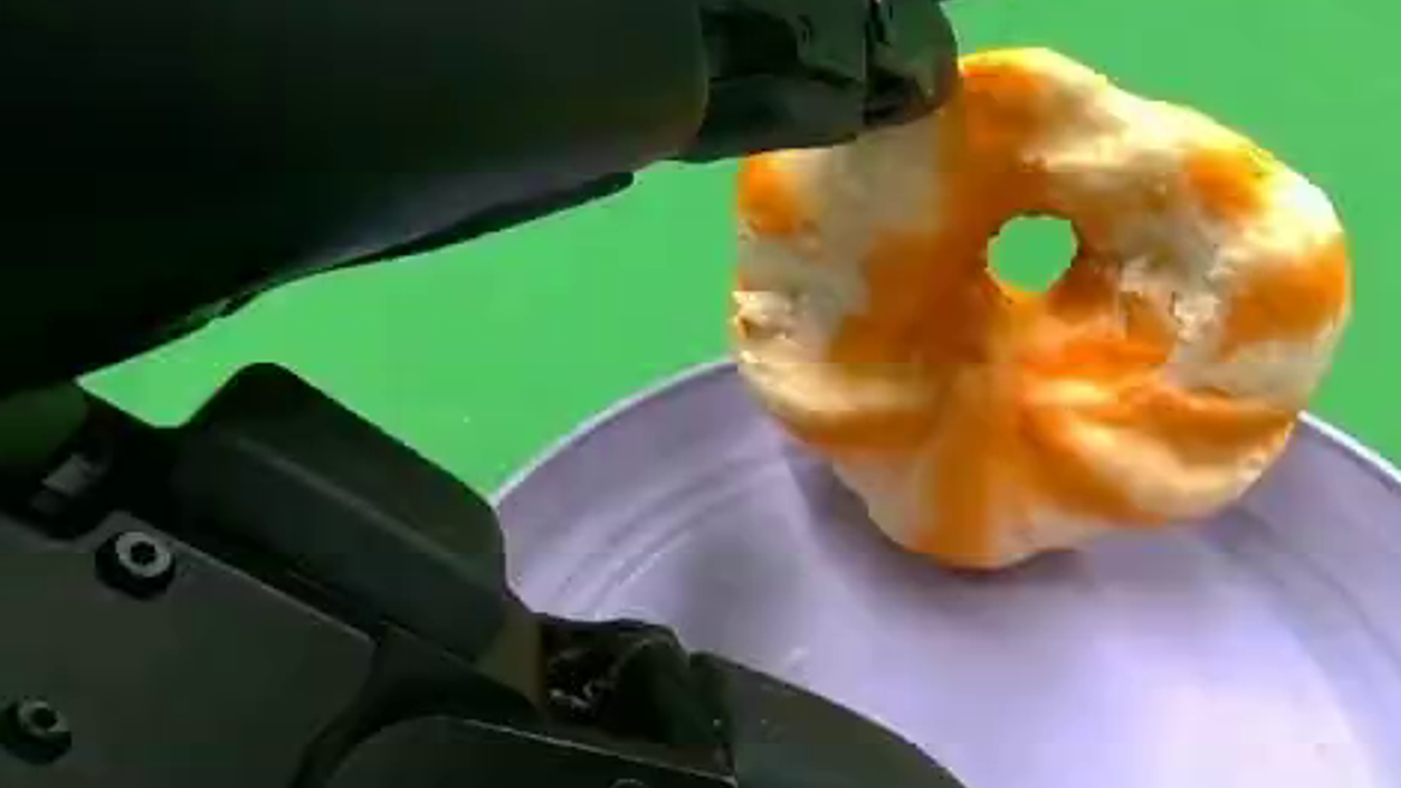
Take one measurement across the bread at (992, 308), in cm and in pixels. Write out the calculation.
Physical span: about 9.6 cm
Edge pixels: (740, 373), (1340, 220)
Span in the image = sqrt((1340 - 740)^2 + (373 - 220)^2) = 619 px
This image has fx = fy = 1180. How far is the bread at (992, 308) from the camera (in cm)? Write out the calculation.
Distance from the camera = focal length * physical span / span in the image = 1180 * 9.6 / 619 = 18.3 cm
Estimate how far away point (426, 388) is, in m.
0.312
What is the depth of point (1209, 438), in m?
0.183
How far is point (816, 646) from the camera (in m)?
0.228
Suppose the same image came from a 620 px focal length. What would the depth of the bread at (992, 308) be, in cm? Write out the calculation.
Distance from the camera = focal length * physical span / span in the image = 620 * 9.6 / 619 = 9.6 cm
